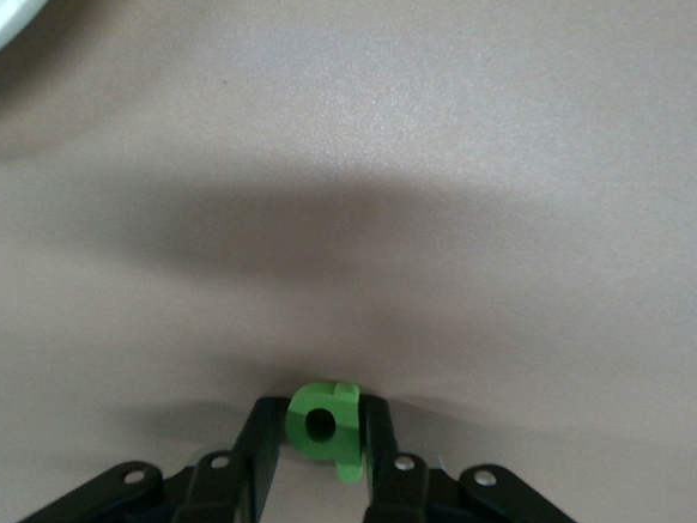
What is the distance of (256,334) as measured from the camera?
15.2 cm

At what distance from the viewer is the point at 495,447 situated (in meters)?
0.157

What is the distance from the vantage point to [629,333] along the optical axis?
0.485ft

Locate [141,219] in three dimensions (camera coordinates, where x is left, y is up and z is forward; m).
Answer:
(0.065, 0.013, 0.146)

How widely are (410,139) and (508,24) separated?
43mm

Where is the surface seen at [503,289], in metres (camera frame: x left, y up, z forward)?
(-0.049, -0.009, 0.147)

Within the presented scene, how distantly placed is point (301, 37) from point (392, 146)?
4.1 centimetres

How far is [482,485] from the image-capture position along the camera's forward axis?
106 millimetres

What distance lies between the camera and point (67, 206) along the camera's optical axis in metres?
0.146

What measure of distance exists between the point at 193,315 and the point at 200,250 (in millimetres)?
22

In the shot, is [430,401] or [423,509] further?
[430,401]

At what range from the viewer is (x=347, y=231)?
0.145 metres

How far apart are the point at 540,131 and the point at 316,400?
10.8 cm

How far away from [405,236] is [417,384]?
0.164 feet

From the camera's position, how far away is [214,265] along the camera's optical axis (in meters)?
0.148

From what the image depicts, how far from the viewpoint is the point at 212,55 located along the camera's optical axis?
137 mm

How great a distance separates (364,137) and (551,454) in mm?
123

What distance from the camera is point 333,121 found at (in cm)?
13.9

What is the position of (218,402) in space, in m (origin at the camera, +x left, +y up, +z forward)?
(0.044, -0.048, 0.157)

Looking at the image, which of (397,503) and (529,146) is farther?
(529,146)

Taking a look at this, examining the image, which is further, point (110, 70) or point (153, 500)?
point (110, 70)
